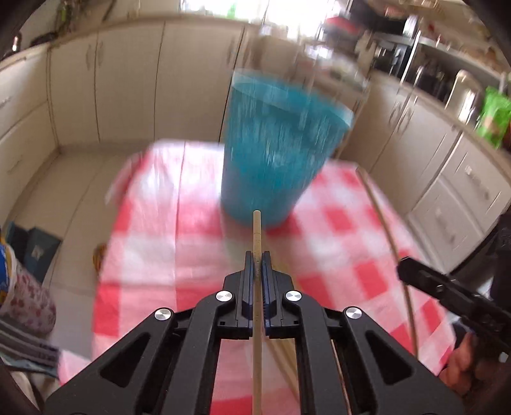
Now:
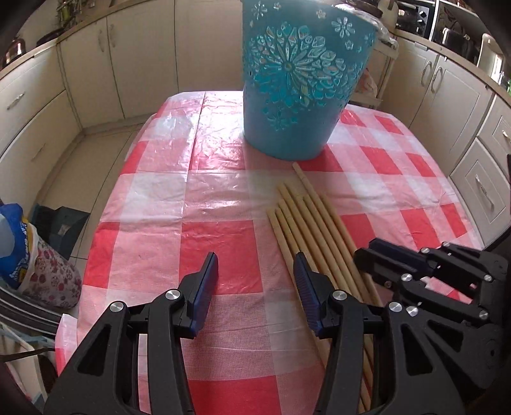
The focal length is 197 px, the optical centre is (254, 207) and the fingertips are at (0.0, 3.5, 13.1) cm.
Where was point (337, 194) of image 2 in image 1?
[298, 258]
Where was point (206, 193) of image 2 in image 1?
[192, 260]
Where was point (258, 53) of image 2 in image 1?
[242, 141]
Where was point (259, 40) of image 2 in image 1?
[245, 131]
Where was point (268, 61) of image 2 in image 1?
[251, 149]
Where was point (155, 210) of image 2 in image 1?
[150, 273]
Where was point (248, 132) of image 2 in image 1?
[225, 202]
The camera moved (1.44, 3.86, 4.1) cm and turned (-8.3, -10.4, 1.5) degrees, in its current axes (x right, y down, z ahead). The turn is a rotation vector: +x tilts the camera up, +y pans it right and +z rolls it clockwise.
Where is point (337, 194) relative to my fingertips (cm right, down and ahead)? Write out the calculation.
In image 1: (298, 258)
Lens distortion: too large to triangulate
Depth ≈ 18.1 cm
Right of the camera ≈ 8.2 cm
Down from the camera ≈ -1.3 cm
From the fingertips = (right, down, depth) - fingertips = (8.2, -1.3, 18.1) - (0.0, 3.5, 13.1) = (8.2, -4.8, 5.0) cm
Would closing now pinch that exact spot? no
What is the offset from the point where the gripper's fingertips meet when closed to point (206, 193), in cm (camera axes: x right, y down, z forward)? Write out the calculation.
In image 1: (192, 260)
Lens distortion: too large to triangulate
Depth ≈ 16.4 cm
Right of the camera = (x - centre x) * depth / focal length = (206 - 254) * 16.4 / 197 = -4.0 cm
Down from the camera = (y - centre y) * depth / focal length = (193 - 207) * 16.4 / 197 = -1.2 cm
From the fingertips = (right, down, depth) - fingertips = (-4.0, -1.2, 16.4) - (0.0, 3.5, 13.1) = (-4.0, -4.7, 3.3) cm
Would closing now pinch that exact spot? no
